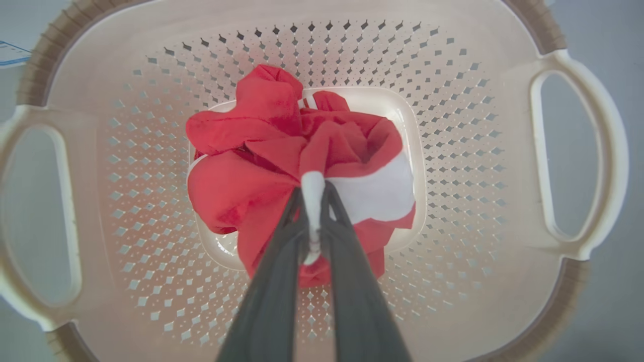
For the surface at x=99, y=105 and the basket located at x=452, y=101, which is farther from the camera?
the basket located at x=452, y=101
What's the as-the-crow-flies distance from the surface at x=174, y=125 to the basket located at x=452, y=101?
approximately 25.1 centimetres
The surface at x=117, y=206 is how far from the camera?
approximately 16.4 centimetres
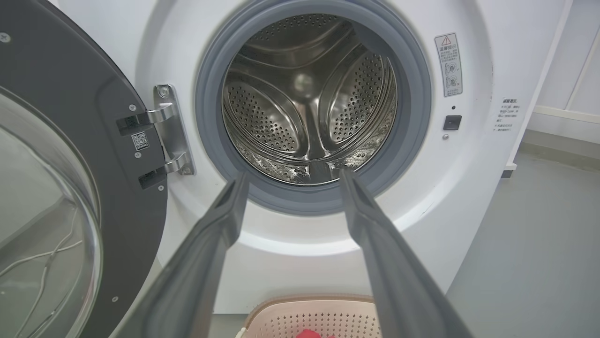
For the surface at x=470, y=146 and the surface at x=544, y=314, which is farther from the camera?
the surface at x=544, y=314
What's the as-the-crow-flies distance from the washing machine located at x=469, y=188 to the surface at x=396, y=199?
approximately 11.4 centimetres
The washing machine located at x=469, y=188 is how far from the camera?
approximately 36.9 centimetres
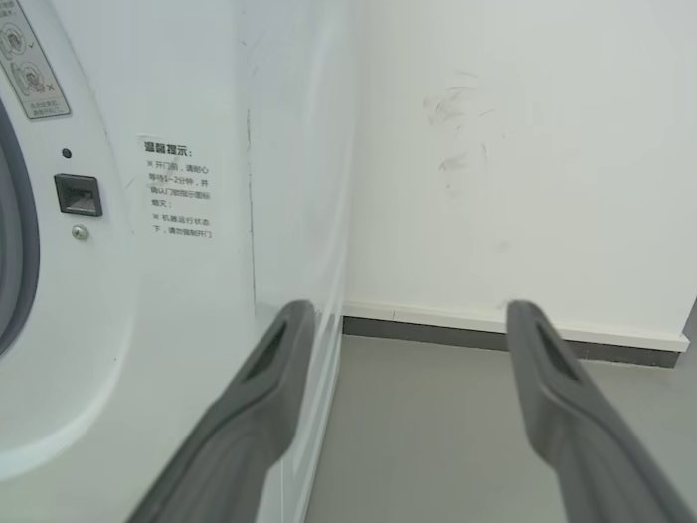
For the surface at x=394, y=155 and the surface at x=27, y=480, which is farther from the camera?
the surface at x=394, y=155
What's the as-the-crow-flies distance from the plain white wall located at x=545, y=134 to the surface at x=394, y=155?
approximately 26.1 centimetres
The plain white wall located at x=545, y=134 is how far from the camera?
approximately 81.5 centimetres
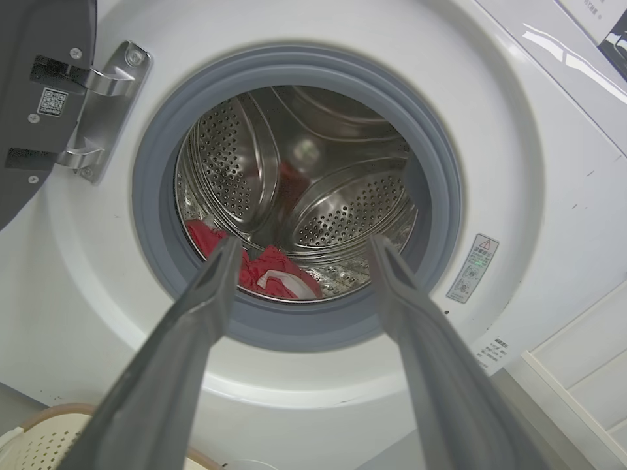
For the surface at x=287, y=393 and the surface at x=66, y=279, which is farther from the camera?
the surface at x=287, y=393
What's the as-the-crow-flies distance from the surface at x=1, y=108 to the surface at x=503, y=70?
approximately 38.0 centimetres
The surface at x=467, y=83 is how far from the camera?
approximately 27.2 centimetres
